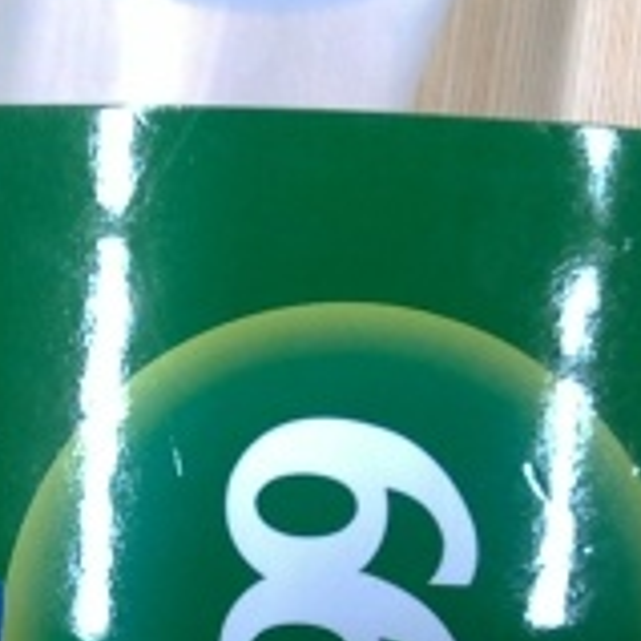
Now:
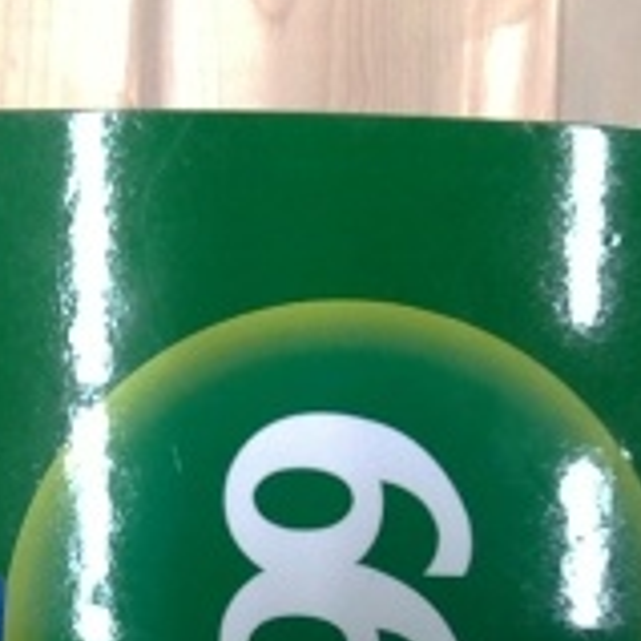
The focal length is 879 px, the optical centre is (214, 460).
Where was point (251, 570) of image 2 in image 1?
moved
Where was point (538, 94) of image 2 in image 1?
out of view
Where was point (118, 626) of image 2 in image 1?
moved
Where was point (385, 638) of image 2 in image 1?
moved
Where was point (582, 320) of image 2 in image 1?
moved
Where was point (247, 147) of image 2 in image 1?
moved
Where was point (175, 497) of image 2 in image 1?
moved
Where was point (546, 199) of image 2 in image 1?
moved
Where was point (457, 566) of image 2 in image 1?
moved
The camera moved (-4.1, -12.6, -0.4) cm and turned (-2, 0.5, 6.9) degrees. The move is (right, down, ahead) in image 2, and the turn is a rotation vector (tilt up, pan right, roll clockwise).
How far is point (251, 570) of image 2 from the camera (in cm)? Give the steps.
Same point in image 1: it moved, so can't triangulate
Depth by eye ≈ 7.1 cm
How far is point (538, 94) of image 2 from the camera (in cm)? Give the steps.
Same point in image 1: out of view, so can't triangulate
Depth by eye ≈ 19.4 cm
